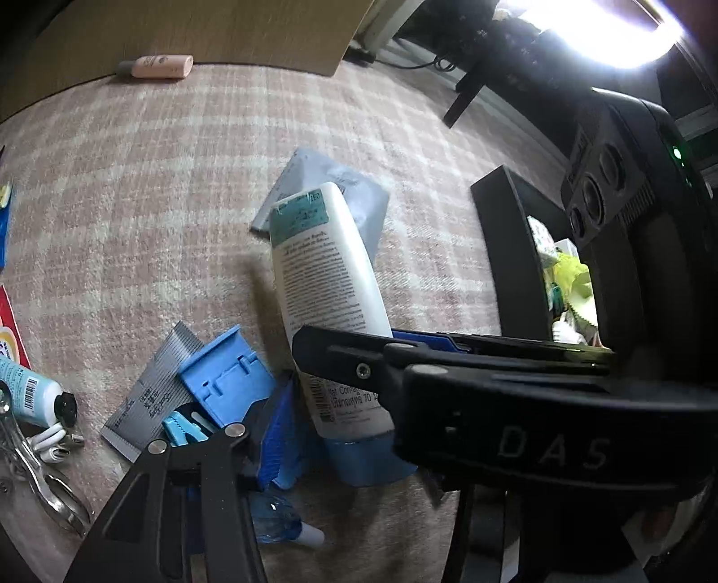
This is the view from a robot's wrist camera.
The distance between the lens and the spot at pixel (338, 496) is 0.14 m.
The spot at pixel (355, 351) lies at roughly 0.09 m from the camera.
The spot at pixel (156, 410) has a depth from the camera of 0.10 m.
The scene depth at the spot at pixel (165, 187) is 0.13 m.
In this image, the depth of the spot at pixel (236, 466) is roughly 0.06 m.
